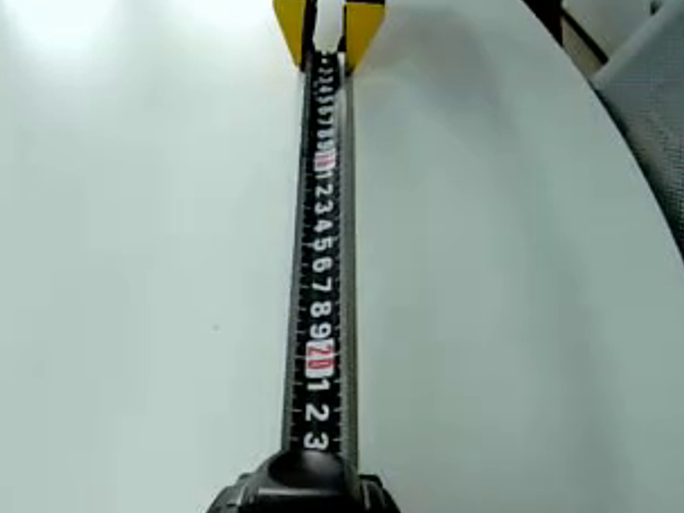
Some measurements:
- depth at the spot at pixel (406,169) (cm): 24
- depth at the spot at pixel (471,318) (cm): 19
- distance between the spot at pixel (118,489) and the spot at pixel (41,372) (cm): 6
- distance from camera to the spot at pixel (568,118) (cm): 28
- greater camera distance (the spot at pixel (41,372), the spot at pixel (118,489)): spot at pixel (41,372)
- depth to the spot at pixel (347,55) (cm): 27
- measured depth of the spot at pixel (352,367) (cm): 17
